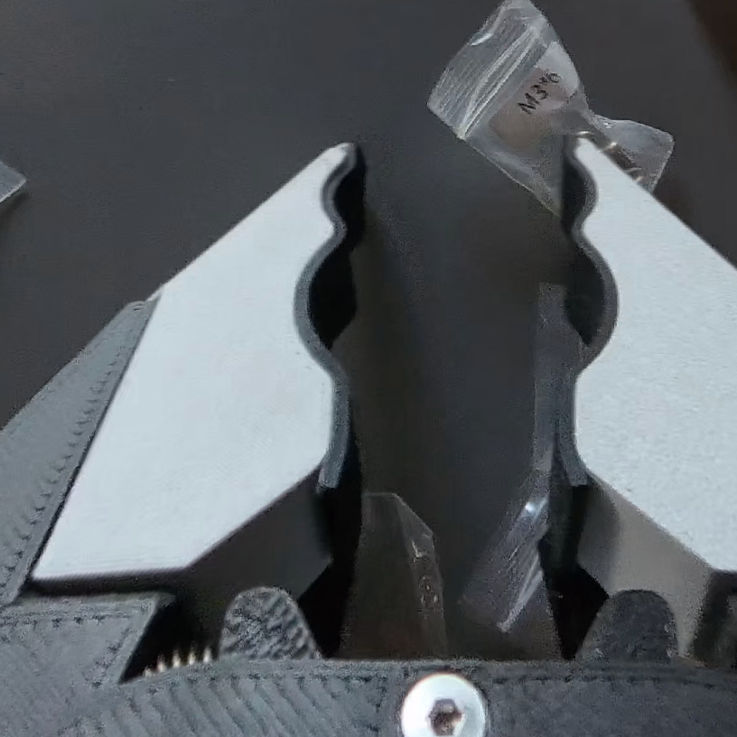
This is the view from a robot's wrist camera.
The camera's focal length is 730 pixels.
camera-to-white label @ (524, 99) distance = 15 cm.
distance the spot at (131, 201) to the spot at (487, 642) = 11 cm.
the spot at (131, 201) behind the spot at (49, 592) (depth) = 7 cm.
